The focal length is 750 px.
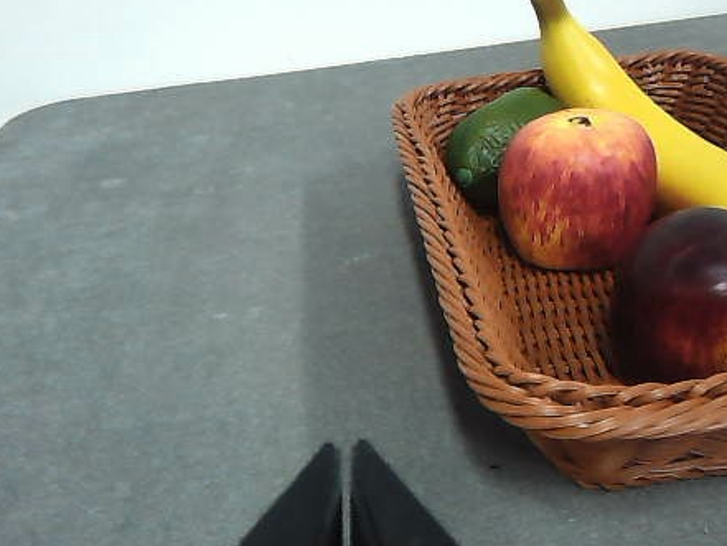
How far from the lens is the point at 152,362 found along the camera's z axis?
1.130 ft

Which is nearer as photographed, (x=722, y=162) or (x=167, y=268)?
(x=722, y=162)

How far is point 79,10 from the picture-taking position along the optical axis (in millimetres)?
654

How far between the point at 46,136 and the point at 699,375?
55.7 cm

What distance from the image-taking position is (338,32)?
68.8 cm

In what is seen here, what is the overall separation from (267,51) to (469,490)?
20.68 inches

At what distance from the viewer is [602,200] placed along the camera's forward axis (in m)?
0.319

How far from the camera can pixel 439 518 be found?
25.5cm

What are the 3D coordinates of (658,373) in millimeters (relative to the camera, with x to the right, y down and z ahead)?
(104, 36, 267)

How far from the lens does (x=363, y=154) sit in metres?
0.526

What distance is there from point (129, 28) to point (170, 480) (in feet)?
1.657

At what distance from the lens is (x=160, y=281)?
40.5 centimetres

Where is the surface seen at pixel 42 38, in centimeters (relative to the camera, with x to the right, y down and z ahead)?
(-28.5, -20.8, 66.4)

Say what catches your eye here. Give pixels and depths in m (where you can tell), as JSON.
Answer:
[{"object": "green fruit", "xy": [493, 139], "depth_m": 0.383}, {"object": "wicker basket", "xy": [582, 418], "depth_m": 0.207}, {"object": "plum", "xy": [709, 294], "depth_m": 0.248}, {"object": "red-orange fruit", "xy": [576, 190], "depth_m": 0.319}, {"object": "yellow banana", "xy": [656, 119]}]

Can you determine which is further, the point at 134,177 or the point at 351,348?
the point at 134,177

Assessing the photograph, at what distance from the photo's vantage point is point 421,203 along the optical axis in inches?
12.82

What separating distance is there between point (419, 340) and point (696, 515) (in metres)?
0.133

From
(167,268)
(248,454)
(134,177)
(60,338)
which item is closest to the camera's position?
(248,454)
